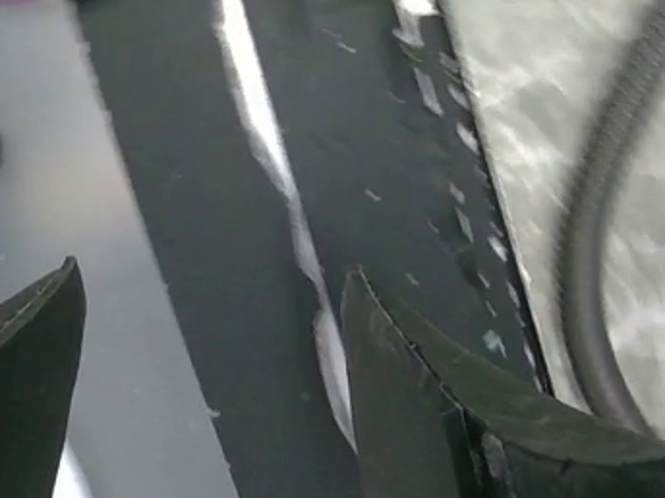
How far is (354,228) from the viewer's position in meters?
0.260

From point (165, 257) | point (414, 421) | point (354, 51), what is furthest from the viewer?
point (165, 257)

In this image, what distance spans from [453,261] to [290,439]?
0.287 feet

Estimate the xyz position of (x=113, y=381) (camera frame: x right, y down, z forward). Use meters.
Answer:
(-0.083, 0.050, 0.282)

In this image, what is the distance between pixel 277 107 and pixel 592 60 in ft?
0.327

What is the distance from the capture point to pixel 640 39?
240 millimetres

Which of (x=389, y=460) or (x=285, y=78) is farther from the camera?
(x=285, y=78)

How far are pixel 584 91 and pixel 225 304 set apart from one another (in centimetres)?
13.8

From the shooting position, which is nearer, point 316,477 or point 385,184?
point 385,184

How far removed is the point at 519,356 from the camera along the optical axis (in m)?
0.267

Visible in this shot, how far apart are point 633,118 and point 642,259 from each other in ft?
0.149

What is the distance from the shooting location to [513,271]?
261 mm

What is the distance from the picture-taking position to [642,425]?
0.877ft

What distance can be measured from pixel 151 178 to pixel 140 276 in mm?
37

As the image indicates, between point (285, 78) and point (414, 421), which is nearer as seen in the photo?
point (414, 421)

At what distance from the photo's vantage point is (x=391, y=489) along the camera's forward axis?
0.107m

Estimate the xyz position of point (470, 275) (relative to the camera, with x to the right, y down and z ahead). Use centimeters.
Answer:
(4.5, 0.8, 26.2)

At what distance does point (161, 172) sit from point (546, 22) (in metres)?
0.135

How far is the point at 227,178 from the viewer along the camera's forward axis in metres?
0.258

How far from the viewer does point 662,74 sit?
24.1 cm

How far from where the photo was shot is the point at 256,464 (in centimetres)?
28.4

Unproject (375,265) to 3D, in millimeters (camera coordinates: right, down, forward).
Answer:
(14, 5, 262)

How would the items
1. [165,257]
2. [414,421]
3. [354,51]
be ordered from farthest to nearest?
[165,257]
[354,51]
[414,421]
